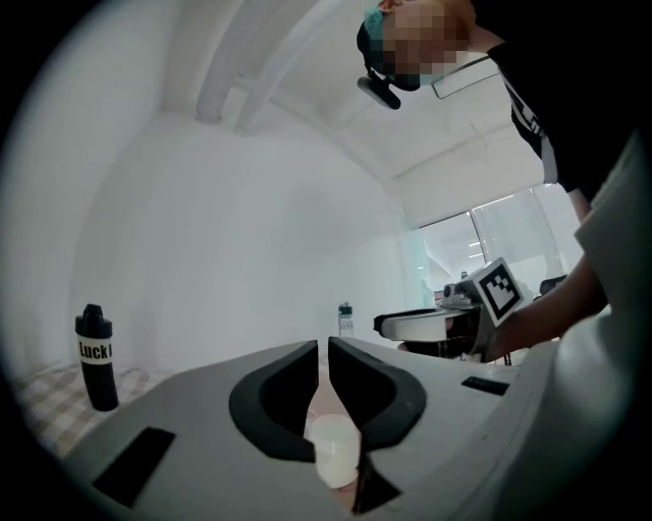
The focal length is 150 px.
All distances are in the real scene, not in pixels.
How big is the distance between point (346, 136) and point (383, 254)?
146.5 centimetres

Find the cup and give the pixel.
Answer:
[334,455]

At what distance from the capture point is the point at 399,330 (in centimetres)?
15.3

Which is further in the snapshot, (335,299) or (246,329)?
(335,299)

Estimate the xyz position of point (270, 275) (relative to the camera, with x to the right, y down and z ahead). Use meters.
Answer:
(-0.229, 0.062, 0.611)

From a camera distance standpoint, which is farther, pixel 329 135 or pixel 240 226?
pixel 329 135

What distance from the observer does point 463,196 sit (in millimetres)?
1888

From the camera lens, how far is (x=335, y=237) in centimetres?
93.2

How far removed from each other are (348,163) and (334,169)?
0.335 m

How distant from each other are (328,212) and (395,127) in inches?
78.75

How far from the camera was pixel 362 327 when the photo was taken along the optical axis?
90.7cm

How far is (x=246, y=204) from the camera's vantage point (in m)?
0.601

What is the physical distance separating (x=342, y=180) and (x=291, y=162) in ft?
1.558

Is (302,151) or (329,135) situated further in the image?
(329,135)

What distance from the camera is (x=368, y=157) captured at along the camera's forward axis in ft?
5.821

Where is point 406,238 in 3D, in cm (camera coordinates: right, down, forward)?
(104.6, -28.1, 183.6)

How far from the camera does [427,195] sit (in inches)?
87.16

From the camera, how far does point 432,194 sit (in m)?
2.166
